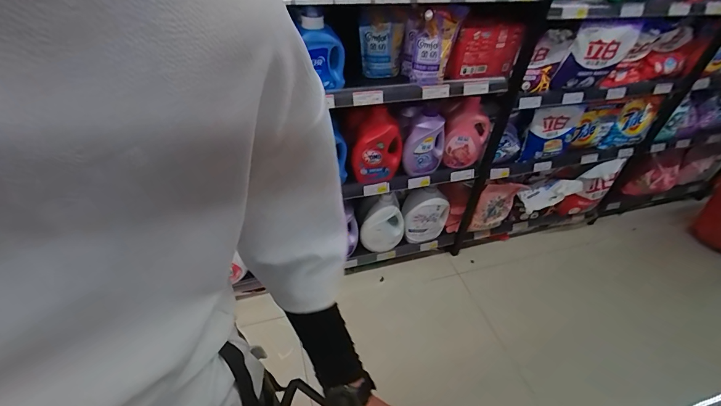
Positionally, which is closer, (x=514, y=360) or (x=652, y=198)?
(x=514, y=360)

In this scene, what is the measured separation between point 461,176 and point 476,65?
429 mm

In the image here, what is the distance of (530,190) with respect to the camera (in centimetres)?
166.6

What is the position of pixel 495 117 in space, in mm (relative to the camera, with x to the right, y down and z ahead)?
(520, -330, 1345)

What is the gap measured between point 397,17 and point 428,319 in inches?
56.62

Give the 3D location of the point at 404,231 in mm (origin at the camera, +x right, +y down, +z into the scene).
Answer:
(196, 125, 1550)

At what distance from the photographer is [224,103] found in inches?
7.58

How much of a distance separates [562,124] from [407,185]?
0.711 metres

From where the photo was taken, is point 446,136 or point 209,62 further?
point 446,136

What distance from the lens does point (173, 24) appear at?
164 mm

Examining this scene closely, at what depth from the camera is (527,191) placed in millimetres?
1681

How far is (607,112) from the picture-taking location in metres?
1.492

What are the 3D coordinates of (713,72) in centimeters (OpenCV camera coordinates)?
(148.3, -54.7, 146.0)

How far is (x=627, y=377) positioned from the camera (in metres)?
1.698

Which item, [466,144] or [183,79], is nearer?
[183,79]

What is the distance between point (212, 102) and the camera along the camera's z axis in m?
0.189

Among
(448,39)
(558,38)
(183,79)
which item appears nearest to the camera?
(183,79)

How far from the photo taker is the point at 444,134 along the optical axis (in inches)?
51.75

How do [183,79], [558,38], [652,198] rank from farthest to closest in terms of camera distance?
[652,198] → [558,38] → [183,79]

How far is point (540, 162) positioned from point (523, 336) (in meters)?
0.764

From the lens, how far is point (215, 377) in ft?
1.272

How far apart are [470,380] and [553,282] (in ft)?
2.079

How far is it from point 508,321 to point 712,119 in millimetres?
1454
